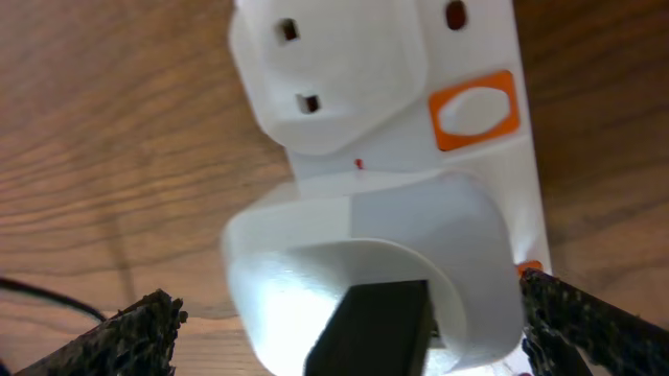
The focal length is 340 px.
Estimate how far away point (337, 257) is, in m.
0.07
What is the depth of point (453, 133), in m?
0.09
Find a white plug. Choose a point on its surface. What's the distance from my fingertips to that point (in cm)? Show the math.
Where the fingertips would meet: at (330, 310), depth ≈ 9.5 cm
White plug: at (330, 56), depth ≈ 8.4 cm
Forward = object depth - fingertip depth = 8.4 - 9.5 = -1.1 cm
Right of the fingertips ≈ 0.0 cm
Down from the fingertips ≈ -6.7 cm
Distance = √(forward² + right² + down²) = √((-1.1)² + 0.0² + (-6.7)²) = 6.8 cm
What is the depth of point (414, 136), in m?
0.09
